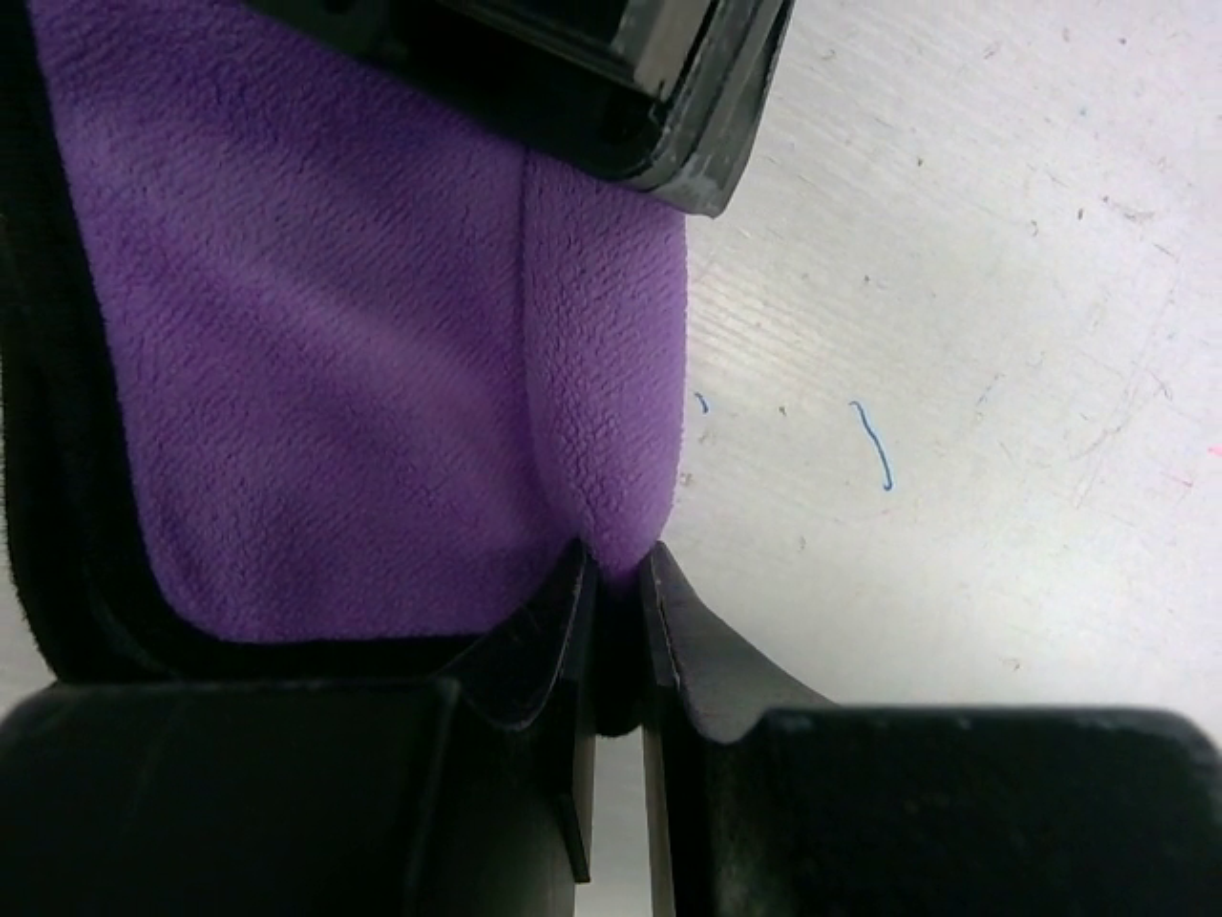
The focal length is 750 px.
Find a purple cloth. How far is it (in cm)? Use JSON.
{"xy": [396, 335], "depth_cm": 14.0}
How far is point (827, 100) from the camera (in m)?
0.17
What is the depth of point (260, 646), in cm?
14.5
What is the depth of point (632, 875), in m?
0.18
